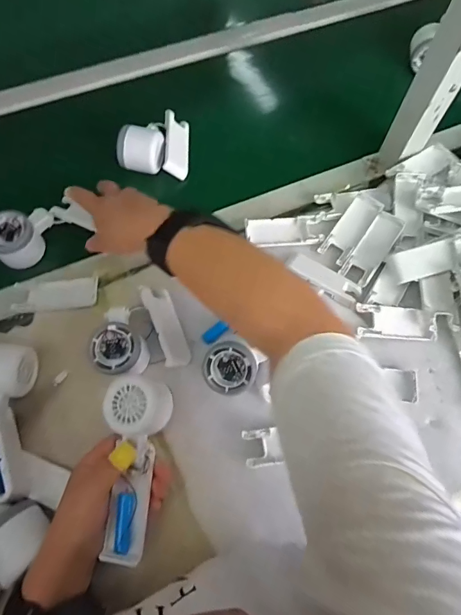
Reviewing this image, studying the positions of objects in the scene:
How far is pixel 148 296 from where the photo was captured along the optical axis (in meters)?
0.472

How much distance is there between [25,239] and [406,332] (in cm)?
48.2

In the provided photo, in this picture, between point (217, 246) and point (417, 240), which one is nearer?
point (217, 246)

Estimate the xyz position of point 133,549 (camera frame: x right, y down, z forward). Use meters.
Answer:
(-0.089, 0.222, 0.366)

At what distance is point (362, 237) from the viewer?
52.8 cm

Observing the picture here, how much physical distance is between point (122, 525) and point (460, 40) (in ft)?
1.927

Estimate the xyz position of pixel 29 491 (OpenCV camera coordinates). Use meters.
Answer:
(-0.206, 0.189, 0.411)

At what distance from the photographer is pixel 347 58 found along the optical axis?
2.617ft

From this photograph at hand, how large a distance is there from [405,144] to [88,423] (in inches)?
21.30

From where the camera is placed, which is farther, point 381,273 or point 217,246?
point 381,273

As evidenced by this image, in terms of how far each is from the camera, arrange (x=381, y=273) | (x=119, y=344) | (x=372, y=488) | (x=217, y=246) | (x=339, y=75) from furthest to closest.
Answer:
(x=339, y=75), (x=381, y=273), (x=119, y=344), (x=217, y=246), (x=372, y=488)

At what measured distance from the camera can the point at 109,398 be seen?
38.5 cm

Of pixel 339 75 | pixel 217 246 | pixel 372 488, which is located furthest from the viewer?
pixel 339 75

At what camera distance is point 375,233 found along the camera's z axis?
524 millimetres

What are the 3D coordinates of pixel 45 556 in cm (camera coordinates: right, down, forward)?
(-15.7, 21.1, 34.0)

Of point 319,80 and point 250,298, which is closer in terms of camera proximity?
point 250,298

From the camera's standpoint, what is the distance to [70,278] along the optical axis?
19.87 inches

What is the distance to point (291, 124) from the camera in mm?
881

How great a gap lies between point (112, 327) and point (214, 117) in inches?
23.39

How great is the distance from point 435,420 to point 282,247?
0.277 metres

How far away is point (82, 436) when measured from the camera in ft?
1.466

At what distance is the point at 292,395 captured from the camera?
0.914 ft

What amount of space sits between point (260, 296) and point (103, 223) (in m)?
0.214
